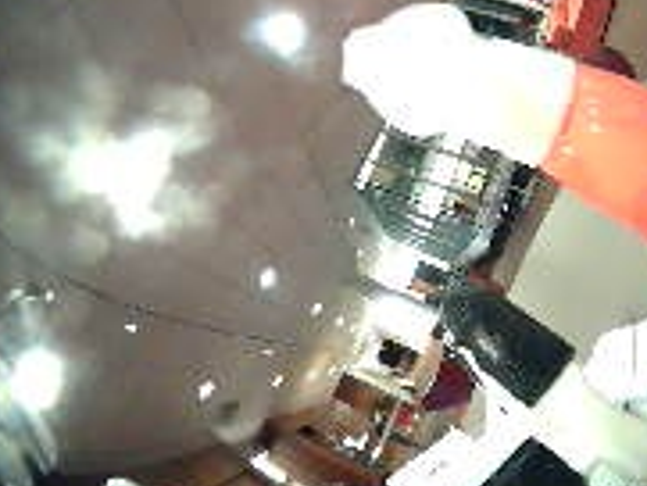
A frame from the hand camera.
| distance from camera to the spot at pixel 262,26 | 2.11 metres |
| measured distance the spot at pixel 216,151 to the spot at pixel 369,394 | 5.44 metres |
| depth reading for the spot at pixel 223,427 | 4.01 metres |
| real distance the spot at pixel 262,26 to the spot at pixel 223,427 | 5.34 metres |
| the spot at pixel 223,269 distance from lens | 3.10 metres |
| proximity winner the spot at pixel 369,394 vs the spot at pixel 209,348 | the spot at pixel 209,348 |
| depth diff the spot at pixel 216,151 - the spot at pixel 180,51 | 0.72 metres |
